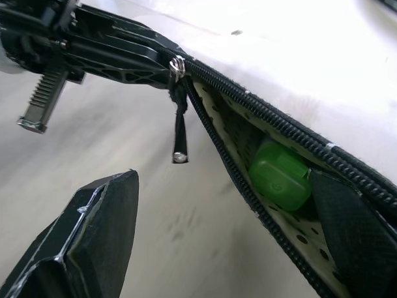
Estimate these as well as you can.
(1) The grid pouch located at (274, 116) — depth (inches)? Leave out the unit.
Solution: 3.6
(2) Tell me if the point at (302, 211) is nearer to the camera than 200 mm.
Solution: yep
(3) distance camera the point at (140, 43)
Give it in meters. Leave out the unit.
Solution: 0.140
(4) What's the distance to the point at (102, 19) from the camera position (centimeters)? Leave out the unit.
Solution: 14.0
